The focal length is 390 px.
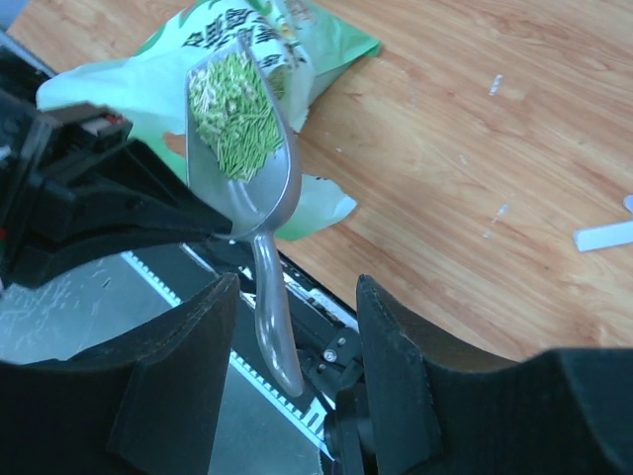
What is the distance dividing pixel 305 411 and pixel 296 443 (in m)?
0.04

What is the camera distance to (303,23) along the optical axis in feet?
1.37

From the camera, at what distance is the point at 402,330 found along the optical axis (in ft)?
0.30

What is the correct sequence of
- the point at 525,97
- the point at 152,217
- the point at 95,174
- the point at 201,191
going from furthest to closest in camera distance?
the point at 525,97 > the point at 201,191 > the point at 152,217 > the point at 95,174

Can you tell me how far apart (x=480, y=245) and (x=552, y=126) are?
14.9 centimetres

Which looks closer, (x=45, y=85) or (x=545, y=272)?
(x=45, y=85)

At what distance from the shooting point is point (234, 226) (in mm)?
255

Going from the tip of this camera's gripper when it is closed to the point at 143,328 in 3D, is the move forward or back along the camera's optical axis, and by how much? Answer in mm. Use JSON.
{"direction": "back", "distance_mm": 57}

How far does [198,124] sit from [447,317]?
0.30 metres

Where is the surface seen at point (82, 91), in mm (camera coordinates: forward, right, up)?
(324, -197, 122)

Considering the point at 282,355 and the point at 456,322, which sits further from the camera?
the point at 456,322

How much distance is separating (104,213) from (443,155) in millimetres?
357

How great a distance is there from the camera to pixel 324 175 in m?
0.46

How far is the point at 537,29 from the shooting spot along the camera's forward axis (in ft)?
1.39

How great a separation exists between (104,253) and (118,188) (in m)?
0.04

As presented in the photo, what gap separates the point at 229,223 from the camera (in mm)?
251

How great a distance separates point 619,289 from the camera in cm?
36.1

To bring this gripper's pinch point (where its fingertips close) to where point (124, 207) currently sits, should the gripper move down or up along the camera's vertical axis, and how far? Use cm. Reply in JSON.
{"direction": "up", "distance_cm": 3.3}

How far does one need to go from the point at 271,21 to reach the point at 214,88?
174 mm

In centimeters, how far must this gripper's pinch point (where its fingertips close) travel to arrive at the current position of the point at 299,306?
29.4

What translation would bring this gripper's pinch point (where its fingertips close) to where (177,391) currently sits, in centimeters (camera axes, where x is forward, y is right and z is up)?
(-6.7, -2.3, -1.4)

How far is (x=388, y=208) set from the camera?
1.413 feet

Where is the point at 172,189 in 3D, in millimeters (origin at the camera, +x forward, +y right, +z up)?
(239, -88, 28)

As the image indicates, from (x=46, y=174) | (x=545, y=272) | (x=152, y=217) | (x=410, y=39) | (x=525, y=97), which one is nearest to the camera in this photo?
(x=46, y=174)

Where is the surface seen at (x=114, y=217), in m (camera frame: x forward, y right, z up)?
(0.178, -0.093, 0.008)

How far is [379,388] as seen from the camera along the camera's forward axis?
10.5cm

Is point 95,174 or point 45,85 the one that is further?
point 45,85
